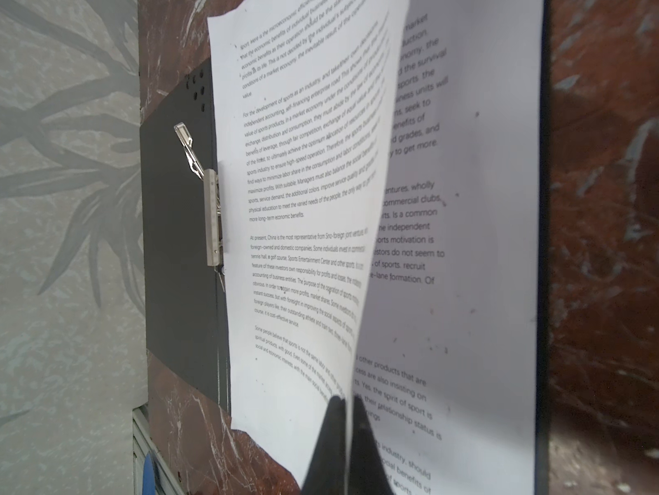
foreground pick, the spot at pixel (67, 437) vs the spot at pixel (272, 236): spot at pixel (272, 236)
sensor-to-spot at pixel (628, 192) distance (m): 0.081
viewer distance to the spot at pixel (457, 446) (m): 0.113
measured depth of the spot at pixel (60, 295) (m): 0.444
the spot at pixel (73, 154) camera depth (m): 0.445
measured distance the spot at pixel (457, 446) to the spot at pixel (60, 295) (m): 0.570
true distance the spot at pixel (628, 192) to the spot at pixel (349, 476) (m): 0.110
